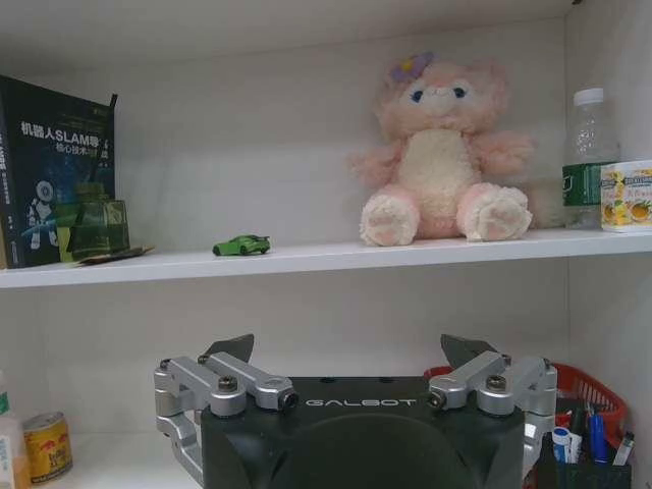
Q: Compute the depth of point column 300, row 345 in camera coordinates.
(A) 33 centimeters
(B) 71 centimeters
A: (B)
Q: Estimate the camera's range to point column 446, row 265.
(A) 96 centimeters
(B) 68 centimeters
(C) 136 centimeters
A: (B)
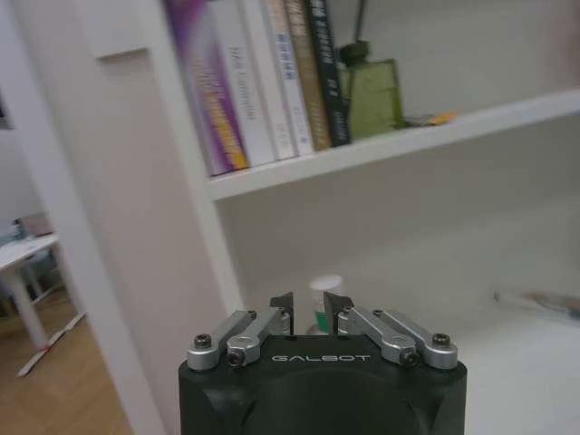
Q: Compute the depth of point column 552, row 318 in camera coordinates.
(A) 114 centimeters
(B) 80 centimeters
(C) 161 centimeters
(D) 57 centimeters
A: (D)
Q: Estimate the camera's range to point column 299, row 114.
(A) 18 centimeters
(B) 38 centimeters
A: (B)
